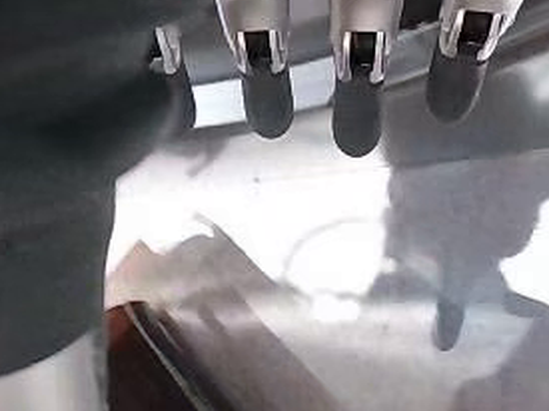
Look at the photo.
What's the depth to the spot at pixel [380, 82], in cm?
18.2cm
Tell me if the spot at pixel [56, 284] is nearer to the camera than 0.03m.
No
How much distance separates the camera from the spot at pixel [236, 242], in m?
0.622m
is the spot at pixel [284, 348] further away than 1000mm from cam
No
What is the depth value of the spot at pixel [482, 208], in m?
0.529m
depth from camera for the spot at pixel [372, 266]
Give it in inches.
22.2in
